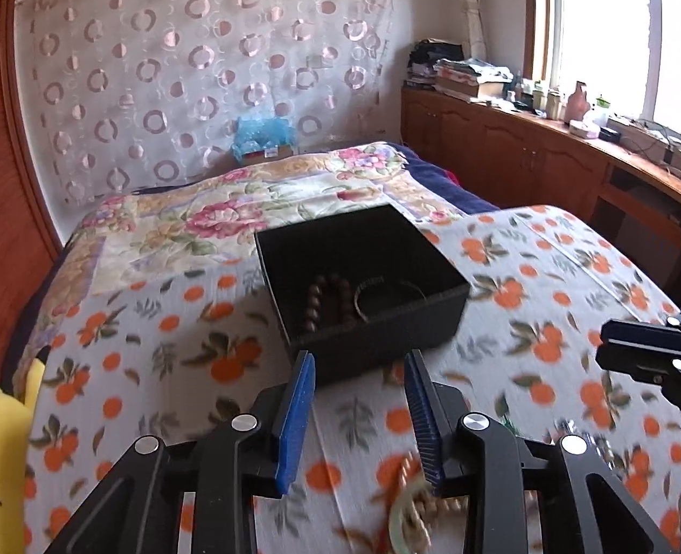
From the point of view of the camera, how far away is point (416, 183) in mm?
1198

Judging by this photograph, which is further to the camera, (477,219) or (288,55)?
(288,55)

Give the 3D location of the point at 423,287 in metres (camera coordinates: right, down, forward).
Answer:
(0.068, 0.009, 0.268)

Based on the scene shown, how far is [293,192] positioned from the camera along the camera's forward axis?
3.778ft

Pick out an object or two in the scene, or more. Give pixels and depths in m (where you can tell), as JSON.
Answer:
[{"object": "black open box", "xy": [362, 282], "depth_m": 0.297}, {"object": "thin bangle", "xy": [388, 295]}, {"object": "dark wooden bead bracelet", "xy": [325, 300]}, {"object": "floral bed", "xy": [253, 212], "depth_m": 1.051}]

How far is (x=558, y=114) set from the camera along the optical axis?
1262 mm

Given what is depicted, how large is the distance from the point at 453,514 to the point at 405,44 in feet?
7.916

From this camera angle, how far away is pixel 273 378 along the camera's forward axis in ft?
0.746

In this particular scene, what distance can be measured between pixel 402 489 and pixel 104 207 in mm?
1415

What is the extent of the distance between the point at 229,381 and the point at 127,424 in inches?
3.57

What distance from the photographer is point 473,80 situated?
4.645 ft

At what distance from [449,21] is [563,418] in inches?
98.33

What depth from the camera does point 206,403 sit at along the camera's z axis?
8.28 inches

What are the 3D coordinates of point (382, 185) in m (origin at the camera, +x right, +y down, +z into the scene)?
(0.153, -0.334, 1.178)

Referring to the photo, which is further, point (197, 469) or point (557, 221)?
point (557, 221)

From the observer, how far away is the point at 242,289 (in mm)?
303

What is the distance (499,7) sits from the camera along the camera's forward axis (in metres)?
1.359

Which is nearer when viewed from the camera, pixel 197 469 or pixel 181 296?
pixel 197 469
